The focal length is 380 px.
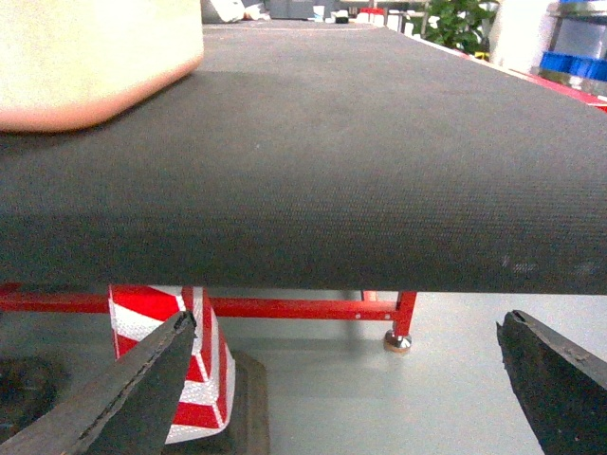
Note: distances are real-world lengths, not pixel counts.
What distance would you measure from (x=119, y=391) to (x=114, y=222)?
157 mm

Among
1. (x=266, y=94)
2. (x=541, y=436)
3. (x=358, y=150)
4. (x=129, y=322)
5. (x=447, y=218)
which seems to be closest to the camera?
(x=541, y=436)

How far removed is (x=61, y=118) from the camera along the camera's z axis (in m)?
0.240

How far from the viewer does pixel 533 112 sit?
1.082ft

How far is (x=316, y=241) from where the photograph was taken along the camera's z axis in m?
0.208

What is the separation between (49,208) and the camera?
0.207m

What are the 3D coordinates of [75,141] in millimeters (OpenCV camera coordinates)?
(-154, -62, 248)

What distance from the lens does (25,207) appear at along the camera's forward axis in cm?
20.6

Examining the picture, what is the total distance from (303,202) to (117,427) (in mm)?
152

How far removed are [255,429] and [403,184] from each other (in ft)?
3.155

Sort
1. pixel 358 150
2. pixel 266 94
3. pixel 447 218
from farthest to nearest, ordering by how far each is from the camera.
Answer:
pixel 266 94
pixel 358 150
pixel 447 218

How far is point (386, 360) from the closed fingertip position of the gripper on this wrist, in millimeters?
1233

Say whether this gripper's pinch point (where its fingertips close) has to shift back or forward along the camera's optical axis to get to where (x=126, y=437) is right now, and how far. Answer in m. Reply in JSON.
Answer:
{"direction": "back", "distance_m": 0.028}

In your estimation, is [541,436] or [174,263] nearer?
[541,436]

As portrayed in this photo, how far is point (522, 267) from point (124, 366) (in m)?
0.203

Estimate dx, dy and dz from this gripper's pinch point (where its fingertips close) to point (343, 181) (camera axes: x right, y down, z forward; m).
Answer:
(0.010, -0.053, 0.111)

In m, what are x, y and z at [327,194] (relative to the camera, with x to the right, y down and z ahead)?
(0.010, -0.023, 0.209)

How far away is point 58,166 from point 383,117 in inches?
9.30

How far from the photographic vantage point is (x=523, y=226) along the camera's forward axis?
20.5 cm

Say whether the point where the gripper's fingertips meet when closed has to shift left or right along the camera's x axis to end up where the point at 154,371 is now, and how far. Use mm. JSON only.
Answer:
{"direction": "left", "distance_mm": 42}

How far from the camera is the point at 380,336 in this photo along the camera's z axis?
133.2cm

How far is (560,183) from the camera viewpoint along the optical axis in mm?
211

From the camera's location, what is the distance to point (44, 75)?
0.726ft

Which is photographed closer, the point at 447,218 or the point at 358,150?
the point at 447,218

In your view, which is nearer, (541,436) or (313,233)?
(541,436)

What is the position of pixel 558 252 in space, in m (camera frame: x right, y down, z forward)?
(0.136, 0.009, 0.206)

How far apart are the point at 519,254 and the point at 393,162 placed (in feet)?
0.287
